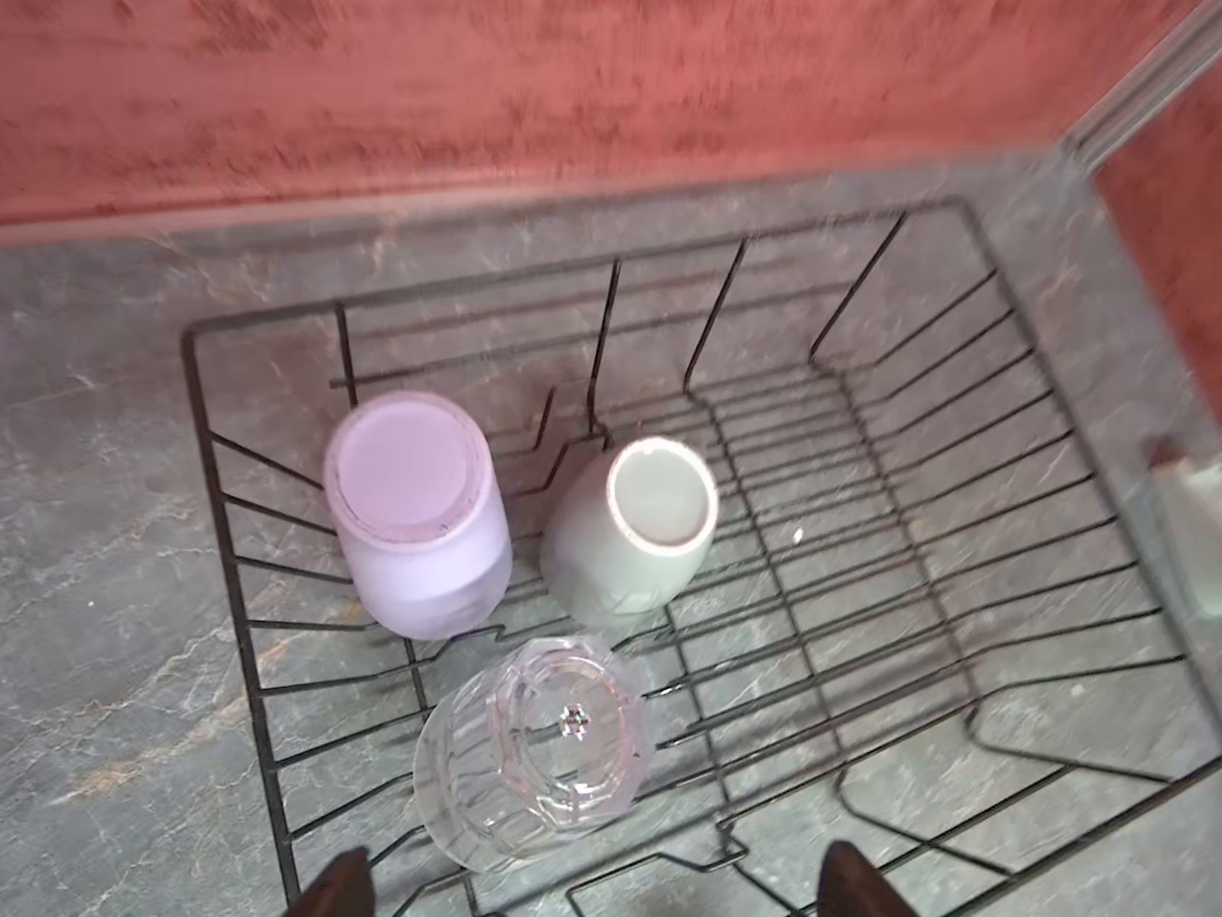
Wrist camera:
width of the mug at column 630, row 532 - 6.7 centimetres
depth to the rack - 42.9 centimetres
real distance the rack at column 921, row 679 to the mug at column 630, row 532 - 28.0 centimetres
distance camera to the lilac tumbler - 23.0 centimetres
